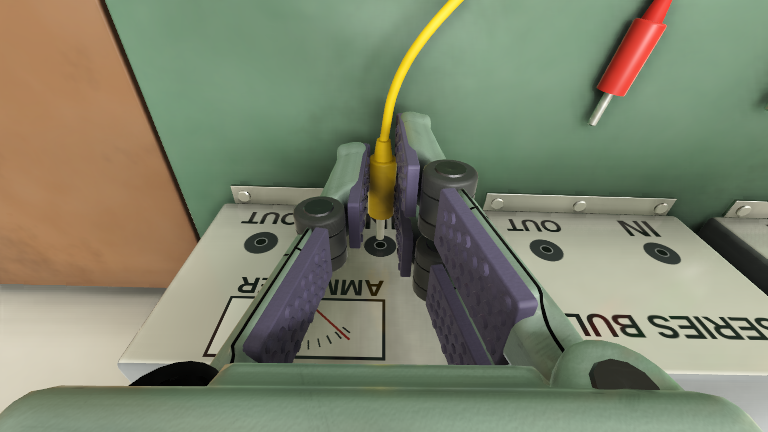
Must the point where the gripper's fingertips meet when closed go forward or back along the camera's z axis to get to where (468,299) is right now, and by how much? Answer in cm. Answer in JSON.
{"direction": "back", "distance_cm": 5.8}

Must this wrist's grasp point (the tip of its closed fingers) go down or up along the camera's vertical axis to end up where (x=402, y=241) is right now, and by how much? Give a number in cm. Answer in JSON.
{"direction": "down", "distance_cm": 2.2}

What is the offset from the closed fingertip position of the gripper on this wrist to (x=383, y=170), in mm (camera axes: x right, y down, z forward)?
(1, -5, 4)

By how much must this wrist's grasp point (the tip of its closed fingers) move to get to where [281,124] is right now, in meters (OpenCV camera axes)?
(-0.051, -0.032, 0.035)

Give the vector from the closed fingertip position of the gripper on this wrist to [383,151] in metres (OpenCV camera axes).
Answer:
(0.001, -0.012, 0.002)

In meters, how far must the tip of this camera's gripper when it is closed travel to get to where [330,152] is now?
0.056

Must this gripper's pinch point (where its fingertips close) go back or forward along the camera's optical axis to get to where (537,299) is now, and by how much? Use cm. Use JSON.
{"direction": "back", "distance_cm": 7.5}

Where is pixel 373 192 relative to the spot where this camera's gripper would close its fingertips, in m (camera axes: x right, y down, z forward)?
(-0.004, 0.003, 0.012)

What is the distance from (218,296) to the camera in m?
0.138

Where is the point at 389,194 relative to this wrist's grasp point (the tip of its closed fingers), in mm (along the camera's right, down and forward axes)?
(3, 4, 12)

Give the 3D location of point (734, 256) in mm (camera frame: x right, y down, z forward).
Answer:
(195, 23, 183)

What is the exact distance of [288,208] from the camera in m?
0.189

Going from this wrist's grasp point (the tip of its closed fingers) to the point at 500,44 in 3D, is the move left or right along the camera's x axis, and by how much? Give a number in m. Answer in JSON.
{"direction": "right", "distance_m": 0.051}

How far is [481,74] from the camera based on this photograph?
15.0cm

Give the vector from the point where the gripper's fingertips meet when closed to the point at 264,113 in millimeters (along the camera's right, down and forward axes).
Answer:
(-58, -37, 32)

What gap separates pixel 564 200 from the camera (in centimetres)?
19.0

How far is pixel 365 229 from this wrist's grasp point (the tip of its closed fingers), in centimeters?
5.2

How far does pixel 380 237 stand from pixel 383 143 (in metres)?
0.050
